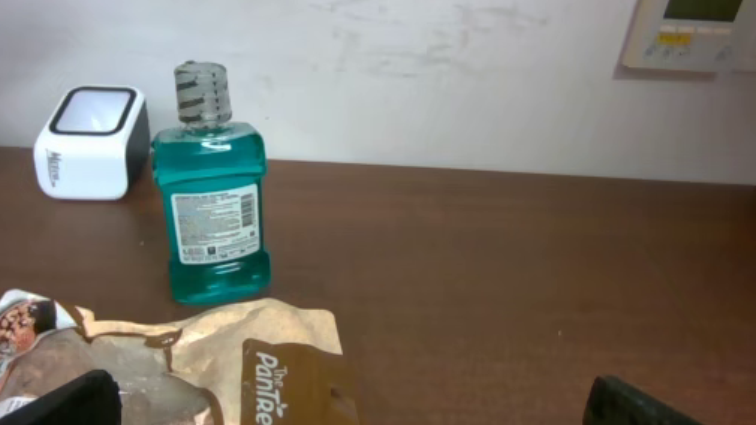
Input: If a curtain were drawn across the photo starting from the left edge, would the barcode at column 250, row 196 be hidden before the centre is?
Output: yes
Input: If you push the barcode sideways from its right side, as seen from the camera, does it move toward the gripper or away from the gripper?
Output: away from the gripper
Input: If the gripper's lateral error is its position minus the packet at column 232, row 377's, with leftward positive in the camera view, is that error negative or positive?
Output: negative
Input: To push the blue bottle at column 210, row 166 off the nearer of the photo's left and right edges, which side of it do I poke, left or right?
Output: right
